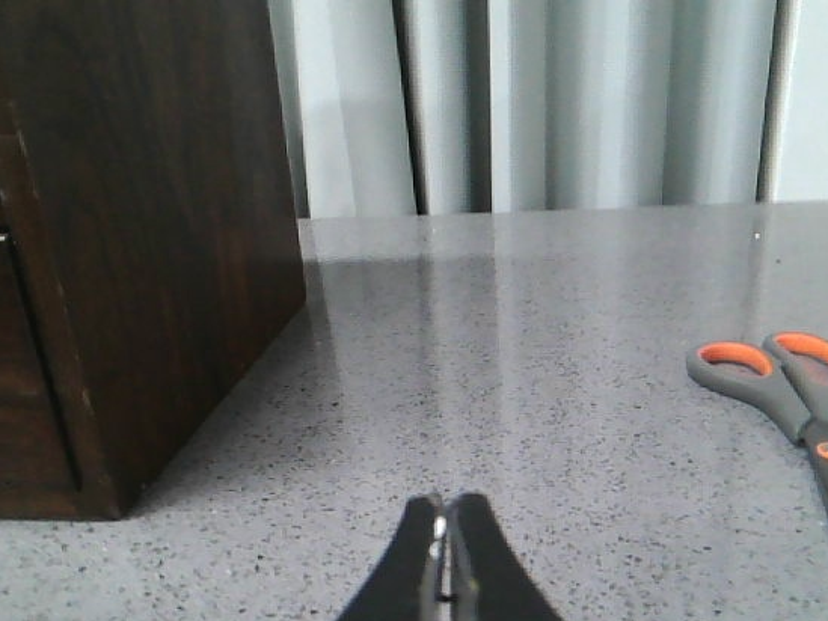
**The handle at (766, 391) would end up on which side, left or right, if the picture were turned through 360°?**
right

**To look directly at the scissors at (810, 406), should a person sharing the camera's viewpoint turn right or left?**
right

